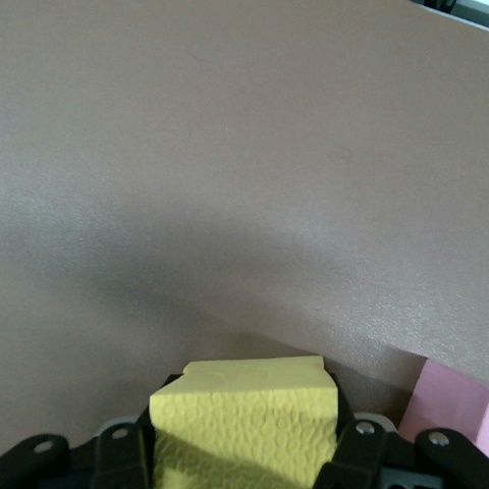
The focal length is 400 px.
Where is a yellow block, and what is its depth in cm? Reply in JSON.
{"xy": [239, 423], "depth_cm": 11.6}
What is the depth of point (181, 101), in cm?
19.3
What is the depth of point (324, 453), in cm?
11.6
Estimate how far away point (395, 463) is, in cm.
10.5
